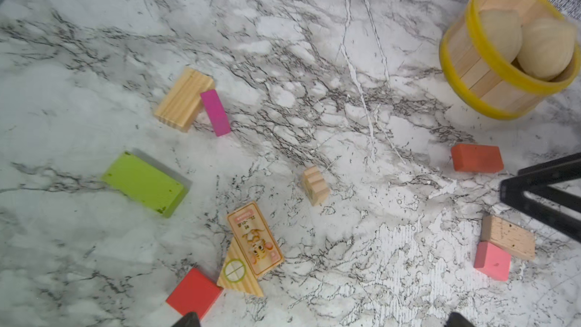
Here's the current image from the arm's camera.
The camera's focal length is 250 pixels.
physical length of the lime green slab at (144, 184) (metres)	0.064
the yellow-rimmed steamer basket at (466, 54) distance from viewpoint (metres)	0.318
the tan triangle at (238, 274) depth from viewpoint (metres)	0.212
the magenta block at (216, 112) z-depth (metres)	0.232
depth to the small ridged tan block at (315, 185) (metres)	0.233
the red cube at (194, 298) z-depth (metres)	0.200
